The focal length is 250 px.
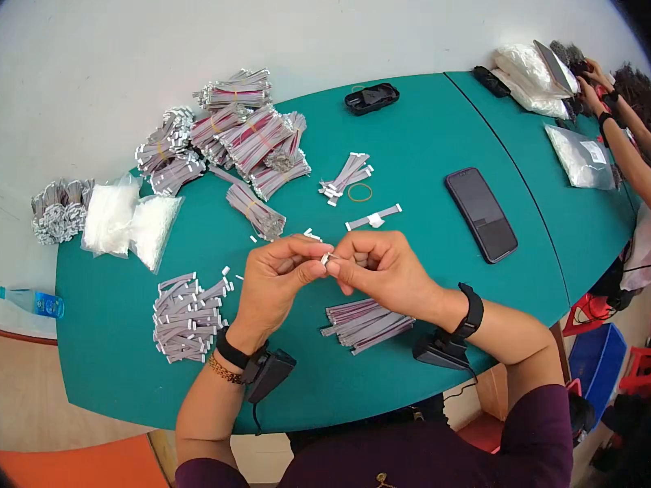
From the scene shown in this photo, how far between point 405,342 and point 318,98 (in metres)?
0.480

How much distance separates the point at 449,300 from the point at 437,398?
35.8 cm

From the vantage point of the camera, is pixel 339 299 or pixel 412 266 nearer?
pixel 412 266

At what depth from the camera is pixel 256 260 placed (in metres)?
0.245

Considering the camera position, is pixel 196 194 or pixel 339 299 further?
pixel 196 194

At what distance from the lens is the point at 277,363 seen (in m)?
0.238

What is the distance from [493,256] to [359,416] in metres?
0.308

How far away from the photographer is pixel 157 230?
37.7cm

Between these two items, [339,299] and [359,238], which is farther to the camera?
[339,299]

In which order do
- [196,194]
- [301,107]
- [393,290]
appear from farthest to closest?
1. [301,107]
2. [196,194]
3. [393,290]

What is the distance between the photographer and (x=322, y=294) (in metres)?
0.346

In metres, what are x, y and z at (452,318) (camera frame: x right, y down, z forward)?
(0.132, 0.077, 0.227)

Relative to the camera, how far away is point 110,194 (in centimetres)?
33.3

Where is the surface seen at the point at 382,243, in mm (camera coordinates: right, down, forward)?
(52, 0, 226)

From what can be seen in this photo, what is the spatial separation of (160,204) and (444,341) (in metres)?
0.494

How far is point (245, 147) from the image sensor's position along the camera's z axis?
12.98 inches

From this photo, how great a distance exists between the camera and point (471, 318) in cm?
22.4

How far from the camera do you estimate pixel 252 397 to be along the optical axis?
0.242 metres

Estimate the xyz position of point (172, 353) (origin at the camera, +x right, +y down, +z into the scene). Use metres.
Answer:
(-0.248, 0.184, 0.328)

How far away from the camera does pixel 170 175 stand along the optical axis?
38.7cm

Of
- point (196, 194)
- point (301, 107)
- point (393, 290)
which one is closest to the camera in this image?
point (393, 290)

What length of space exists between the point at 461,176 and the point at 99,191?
0.701 meters

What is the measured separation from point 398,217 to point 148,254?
436 millimetres
